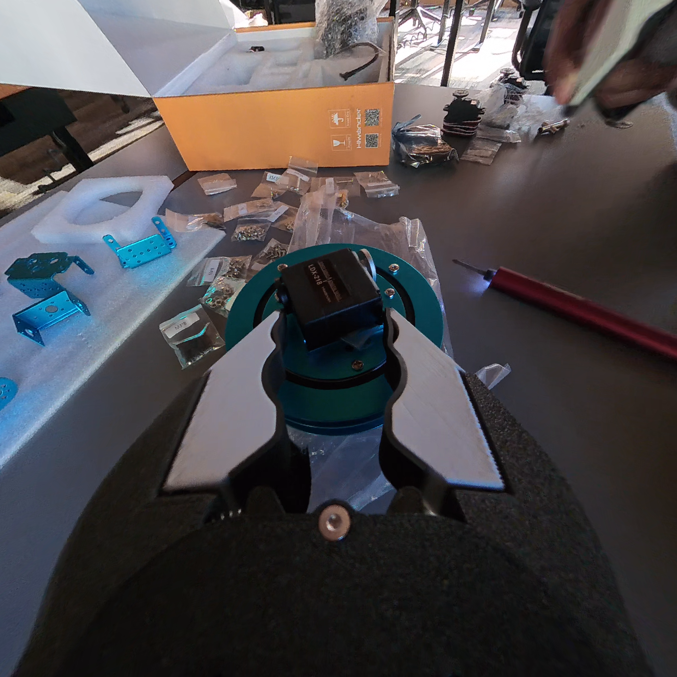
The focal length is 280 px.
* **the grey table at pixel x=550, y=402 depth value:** 7.9 in
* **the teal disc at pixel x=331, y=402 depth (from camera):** 5.0 in
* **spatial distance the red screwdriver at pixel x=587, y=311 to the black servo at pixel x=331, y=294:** 8.7 in
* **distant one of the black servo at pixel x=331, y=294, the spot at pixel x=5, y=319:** the spot at pixel x=5, y=319
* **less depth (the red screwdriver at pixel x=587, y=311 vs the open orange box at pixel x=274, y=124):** the red screwdriver
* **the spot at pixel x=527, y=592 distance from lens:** 1.7 in
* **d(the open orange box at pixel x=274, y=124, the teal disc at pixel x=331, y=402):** 14.7 in
